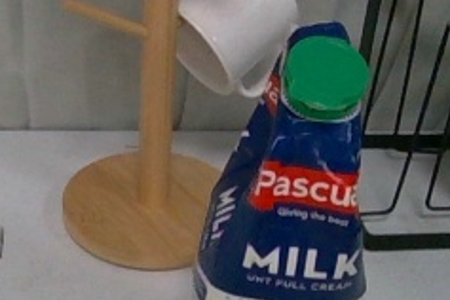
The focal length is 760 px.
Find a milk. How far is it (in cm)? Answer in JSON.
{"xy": [280, 238], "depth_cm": 29.2}
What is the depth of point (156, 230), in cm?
50.1
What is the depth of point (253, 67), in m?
0.49
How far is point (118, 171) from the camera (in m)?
0.56
